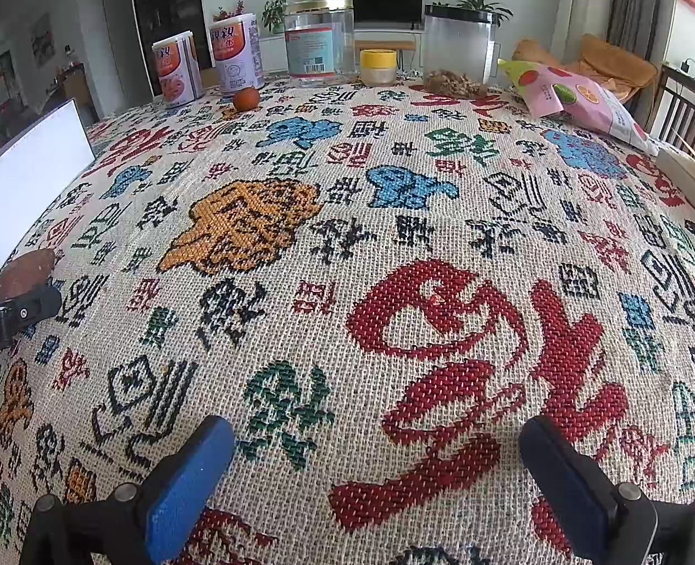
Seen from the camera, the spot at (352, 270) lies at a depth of 15.3 centimetres.
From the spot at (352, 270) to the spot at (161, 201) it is 16.1 centimetres.
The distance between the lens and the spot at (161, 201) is 21.6 centimetres.
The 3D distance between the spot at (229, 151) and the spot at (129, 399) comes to 21.5 centimetres.
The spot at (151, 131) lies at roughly 35.4 centimetres from the camera.
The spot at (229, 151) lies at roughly 26.1 centimetres from the camera.
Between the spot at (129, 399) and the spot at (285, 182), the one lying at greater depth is the spot at (285, 182).
